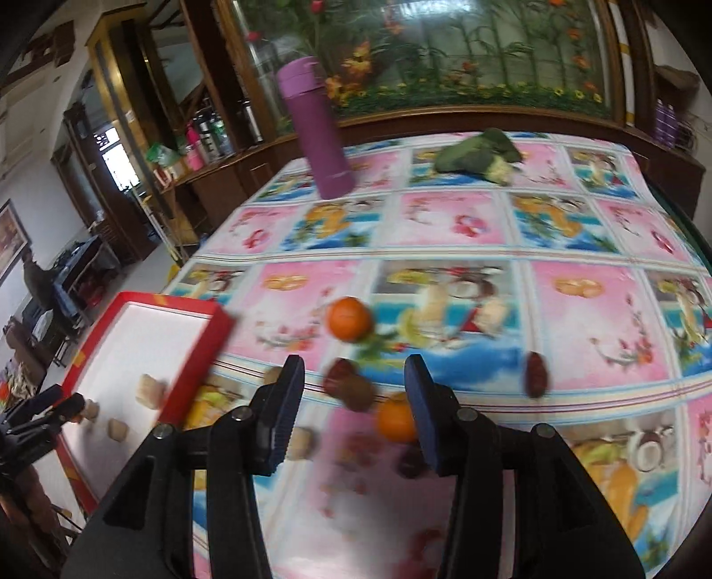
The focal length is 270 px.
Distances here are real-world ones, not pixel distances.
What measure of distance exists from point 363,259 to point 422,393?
205mm

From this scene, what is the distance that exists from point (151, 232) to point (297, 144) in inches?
125.11

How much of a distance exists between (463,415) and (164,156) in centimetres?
211.3

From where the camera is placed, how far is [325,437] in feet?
0.526

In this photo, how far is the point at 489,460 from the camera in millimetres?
55

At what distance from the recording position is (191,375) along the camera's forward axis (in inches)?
7.98

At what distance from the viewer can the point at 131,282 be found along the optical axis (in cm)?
250.9

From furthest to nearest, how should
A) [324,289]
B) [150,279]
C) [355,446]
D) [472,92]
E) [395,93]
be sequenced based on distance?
1. [150,279]
2. [395,93]
3. [472,92]
4. [324,289]
5. [355,446]

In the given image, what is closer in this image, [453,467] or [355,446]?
[453,467]

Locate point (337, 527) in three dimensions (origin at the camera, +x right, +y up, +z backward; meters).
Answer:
(-0.008, -0.133, -0.115)

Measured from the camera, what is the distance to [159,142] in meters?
1.439

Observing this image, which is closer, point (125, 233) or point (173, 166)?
point (173, 166)

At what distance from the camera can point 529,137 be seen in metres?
0.358

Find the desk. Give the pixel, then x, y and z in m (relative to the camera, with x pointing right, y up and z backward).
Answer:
[578, 312], at (0.182, -0.015, -0.164)

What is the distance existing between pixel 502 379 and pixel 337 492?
125mm

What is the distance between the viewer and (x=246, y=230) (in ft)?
1.344

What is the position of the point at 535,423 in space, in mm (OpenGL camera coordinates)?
(112, -79, -126)

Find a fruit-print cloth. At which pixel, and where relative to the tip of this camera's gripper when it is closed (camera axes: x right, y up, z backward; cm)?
(445, 231), offset (9.9, 10.4, -15.0)

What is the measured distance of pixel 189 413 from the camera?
0.639 ft
